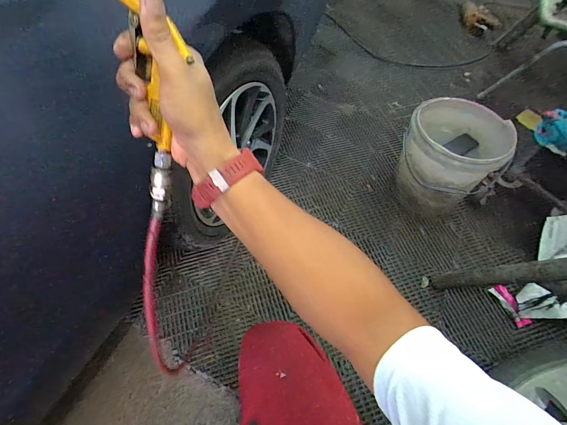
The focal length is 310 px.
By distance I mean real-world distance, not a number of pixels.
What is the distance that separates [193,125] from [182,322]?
80.0 cm

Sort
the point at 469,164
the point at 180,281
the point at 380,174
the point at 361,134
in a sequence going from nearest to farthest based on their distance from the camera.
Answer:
the point at 469,164, the point at 180,281, the point at 380,174, the point at 361,134

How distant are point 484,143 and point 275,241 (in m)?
0.995

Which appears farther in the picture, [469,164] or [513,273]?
[469,164]

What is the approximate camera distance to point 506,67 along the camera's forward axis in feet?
5.089

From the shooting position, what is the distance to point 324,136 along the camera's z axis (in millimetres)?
1327

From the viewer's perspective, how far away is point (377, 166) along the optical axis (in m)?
1.242

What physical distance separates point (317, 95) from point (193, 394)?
1.244 metres

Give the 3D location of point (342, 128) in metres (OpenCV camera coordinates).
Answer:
(0.258, -0.369, 1.357)

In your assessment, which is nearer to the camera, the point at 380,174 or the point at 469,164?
the point at 469,164

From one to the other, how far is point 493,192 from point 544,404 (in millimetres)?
653

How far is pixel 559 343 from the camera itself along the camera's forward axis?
0.791m

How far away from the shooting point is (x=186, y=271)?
0.999 m

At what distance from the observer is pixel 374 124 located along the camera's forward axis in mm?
1371

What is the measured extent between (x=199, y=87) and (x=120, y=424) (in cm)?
90.6

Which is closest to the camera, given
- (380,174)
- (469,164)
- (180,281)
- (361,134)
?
(469,164)

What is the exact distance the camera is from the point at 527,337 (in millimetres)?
880

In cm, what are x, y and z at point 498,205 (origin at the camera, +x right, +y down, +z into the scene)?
(75.0, -2.3, 108.0)

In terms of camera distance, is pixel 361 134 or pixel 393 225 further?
pixel 361 134

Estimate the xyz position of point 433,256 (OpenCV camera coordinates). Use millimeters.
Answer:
(503, 146, 1041)

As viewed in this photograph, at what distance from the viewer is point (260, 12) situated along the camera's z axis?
0.748m

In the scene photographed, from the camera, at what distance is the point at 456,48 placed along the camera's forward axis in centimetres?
166.0

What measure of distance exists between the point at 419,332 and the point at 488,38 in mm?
2202
